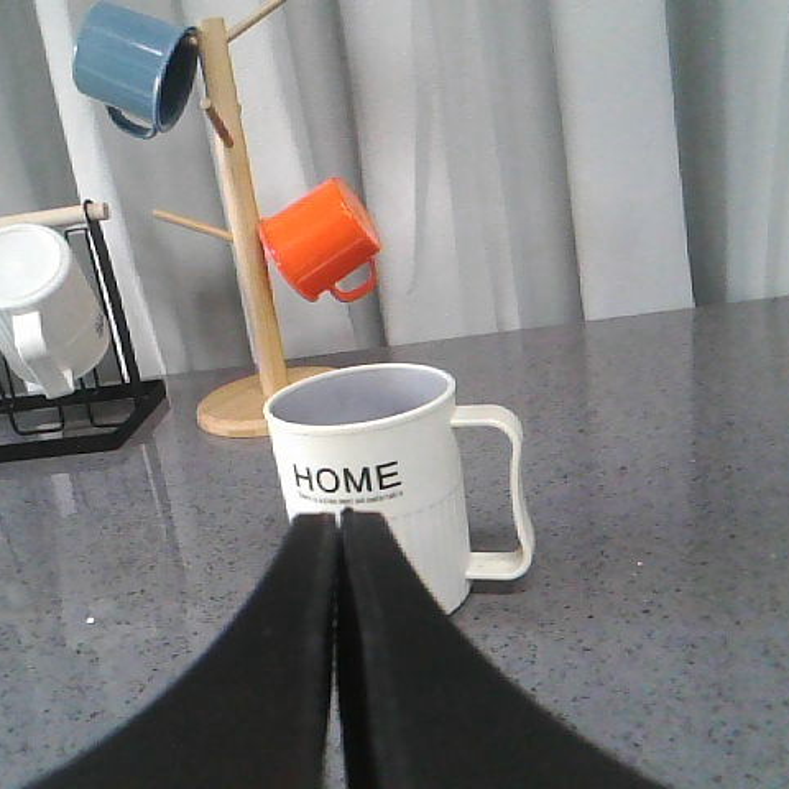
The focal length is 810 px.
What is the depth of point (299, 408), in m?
0.378
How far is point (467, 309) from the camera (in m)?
0.763
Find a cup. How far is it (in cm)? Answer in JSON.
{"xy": [364, 439], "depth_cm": 31.4}
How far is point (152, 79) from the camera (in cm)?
56.1
